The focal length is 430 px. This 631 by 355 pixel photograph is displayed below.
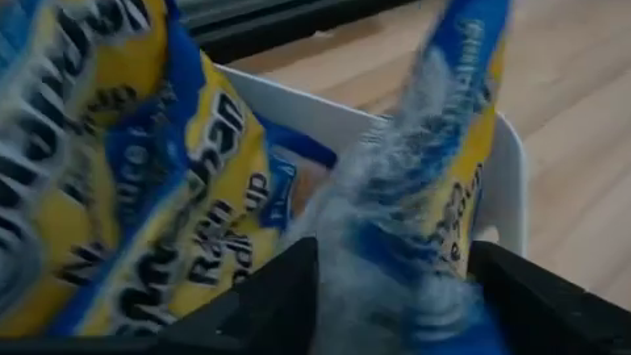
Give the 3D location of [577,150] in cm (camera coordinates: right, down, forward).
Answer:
(16.8, -1.7, 25.6)

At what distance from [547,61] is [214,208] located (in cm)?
27.4

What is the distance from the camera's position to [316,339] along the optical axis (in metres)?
0.09

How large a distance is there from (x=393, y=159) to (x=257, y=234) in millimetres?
79

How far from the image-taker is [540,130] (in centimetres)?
26.1

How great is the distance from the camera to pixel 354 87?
0.26m

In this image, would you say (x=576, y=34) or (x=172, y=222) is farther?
(x=576, y=34)

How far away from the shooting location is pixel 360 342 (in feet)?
0.29

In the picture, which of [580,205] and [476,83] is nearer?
[476,83]

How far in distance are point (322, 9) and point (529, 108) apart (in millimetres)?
149

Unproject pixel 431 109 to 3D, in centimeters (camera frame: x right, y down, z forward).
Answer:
(2.8, -1.6, 10.1)

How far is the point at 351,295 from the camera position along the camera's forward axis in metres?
0.09

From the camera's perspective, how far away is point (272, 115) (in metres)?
0.19

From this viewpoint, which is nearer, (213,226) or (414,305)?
(414,305)

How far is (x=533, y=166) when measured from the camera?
0.799 ft

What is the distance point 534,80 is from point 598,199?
9.6 centimetres

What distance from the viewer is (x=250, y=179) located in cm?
16.1
